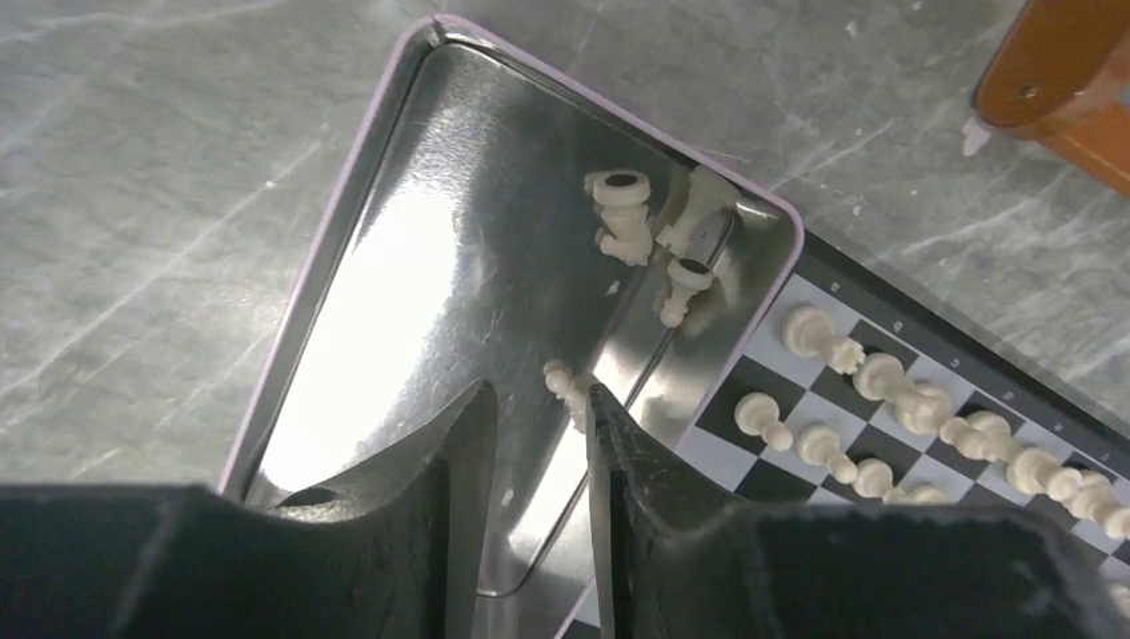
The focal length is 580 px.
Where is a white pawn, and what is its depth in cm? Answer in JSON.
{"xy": [754, 412], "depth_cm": 20.5}
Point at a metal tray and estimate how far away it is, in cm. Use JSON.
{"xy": [460, 286], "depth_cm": 19.5}
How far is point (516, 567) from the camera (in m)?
0.237
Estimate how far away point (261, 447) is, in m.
0.203
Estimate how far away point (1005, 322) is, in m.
0.233
